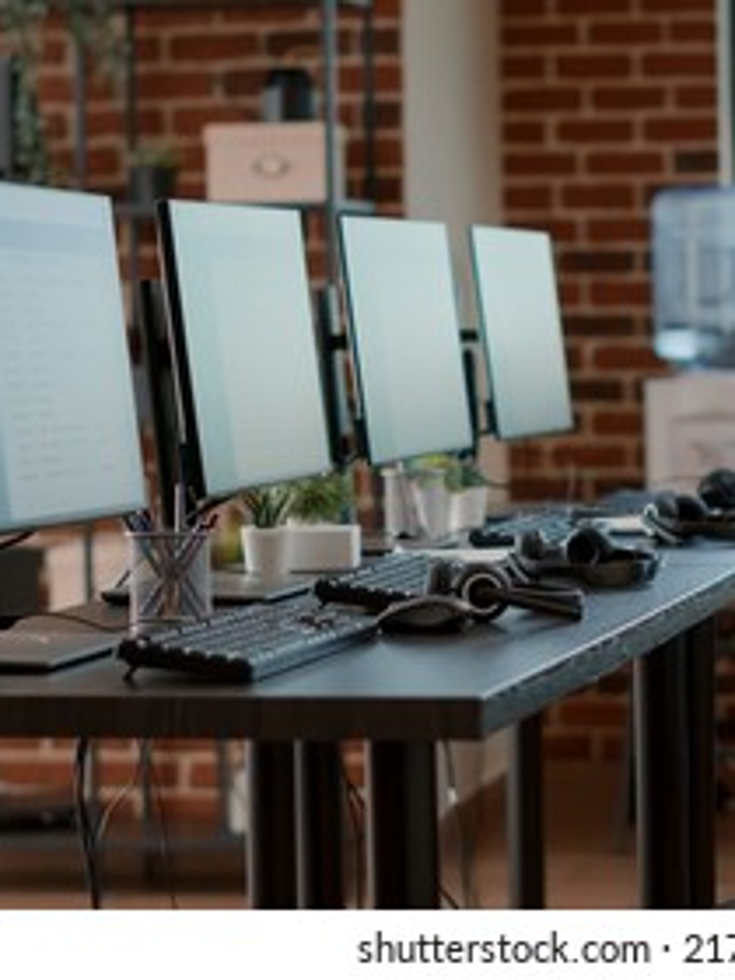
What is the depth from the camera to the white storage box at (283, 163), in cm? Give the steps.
Edge pixels: (204, 163), (344, 163)
True size across the view ≈ 26.4 cm
Apparent size = 344 - 204 = 140 px
Focal length ≈ 2950 px
Distance = focal length × true size / apparent size = 2950 × 26.4 / 140 = 556.3 cm
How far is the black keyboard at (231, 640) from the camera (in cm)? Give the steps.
Edge pixels: (126, 672), (377, 622)
True size across the view ≈ 21.1 cm
Apparent size = √((377 - 126)² + (672 - 622)²) = 256 px
Distance = focal length × true size / apparent size = 2950 × 21.1 / 256 = 243.1 cm
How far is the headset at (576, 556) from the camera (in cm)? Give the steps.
Edge pixels: (514, 543), (658, 569)
True size across the view ≈ 16.0 cm
Apparent size = √((658 - 514)² + (569 - 543)²) = 146 px
Distance = focal length × true size / apparent size = 2950 × 16.0 / 146 = 323.3 cm
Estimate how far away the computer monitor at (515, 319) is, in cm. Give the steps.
Edge pixels: (508, 227), (534, 436)
True size across the view ≈ 34.1 cm
Apparent size = √((534 - 508)² + (436 - 227)²) = 211 px
Distance = focal length × true size / apparent size = 2950 × 34.1 / 211 = 476.8 cm
